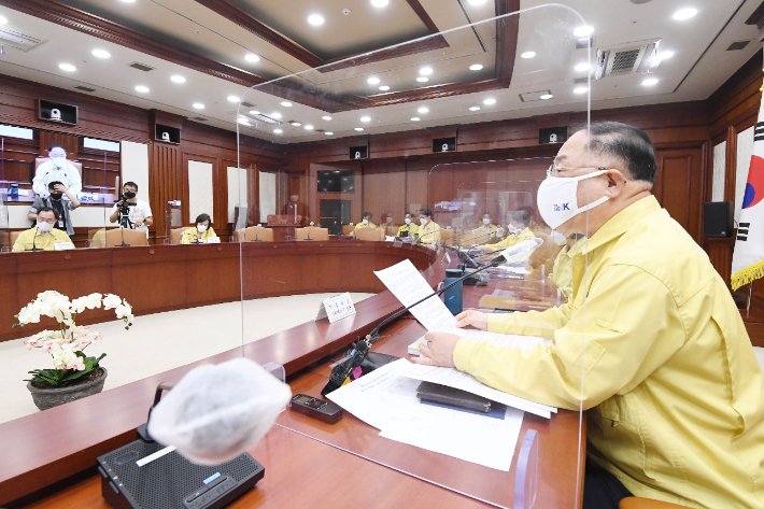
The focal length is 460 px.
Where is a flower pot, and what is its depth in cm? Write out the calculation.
Pixel: (66, 392)
Edge pixels: (32, 399), (105, 380)
Apparent size = √((105 − 32)² + (399 − 380)²) = 75 px
True size ≈ 31.6 cm
Depth = focal length × true size ÷ apparent size = 460 × 31.6 ÷ 75 = 193.8 cm
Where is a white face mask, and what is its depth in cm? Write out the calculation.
Pixel: (563, 199)
Edge pixels: (539, 212), (606, 170)
Apparent size = √((606 − 539)² + (212 − 170)²) = 79 px
True size ≈ 14.5 cm
Depth = focal length × true size ÷ apparent size = 460 × 14.5 ÷ 79 = 84.4 cm
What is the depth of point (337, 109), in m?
1.245
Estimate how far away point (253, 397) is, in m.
0.330
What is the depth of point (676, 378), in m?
0.816
